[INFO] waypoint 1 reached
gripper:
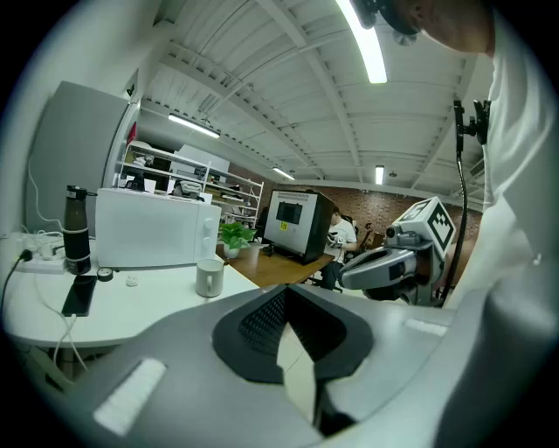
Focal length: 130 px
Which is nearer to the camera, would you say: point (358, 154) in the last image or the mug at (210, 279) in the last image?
the mug at (210, 279) in the last image
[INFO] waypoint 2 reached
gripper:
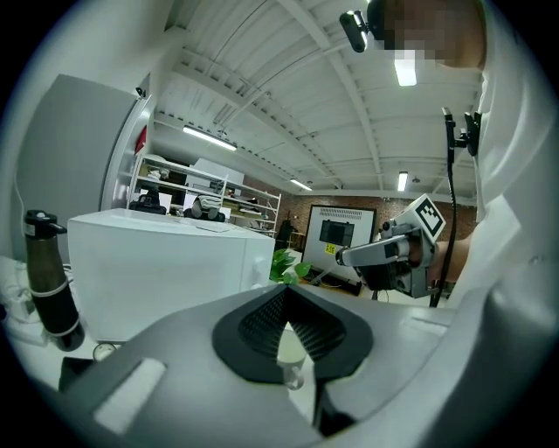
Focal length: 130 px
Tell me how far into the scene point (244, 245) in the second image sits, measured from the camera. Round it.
1 ft
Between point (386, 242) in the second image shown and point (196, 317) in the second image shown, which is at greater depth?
point (386, 242) in the second image shown
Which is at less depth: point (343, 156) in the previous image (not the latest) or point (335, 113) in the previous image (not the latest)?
point (335, 113) in the previous image (not the latest)
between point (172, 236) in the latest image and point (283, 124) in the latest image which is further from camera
point (283, 124) in the latest image
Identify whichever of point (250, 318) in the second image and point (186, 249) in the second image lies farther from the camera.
point (186, 249) in the second image
